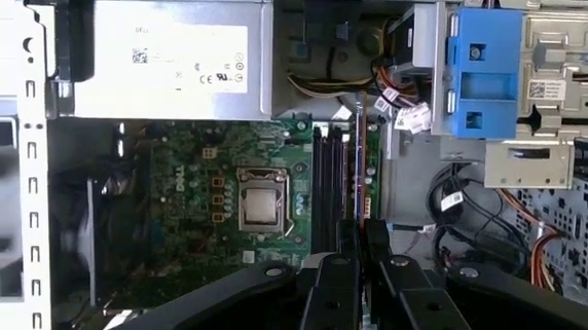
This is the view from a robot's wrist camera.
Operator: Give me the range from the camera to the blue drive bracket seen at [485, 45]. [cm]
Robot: Looks like 25.5 cm.
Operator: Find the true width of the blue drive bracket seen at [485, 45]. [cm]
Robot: Best guess: 4.5 cm.
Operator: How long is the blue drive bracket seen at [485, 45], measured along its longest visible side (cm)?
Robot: Best guess, 8.1 cm.
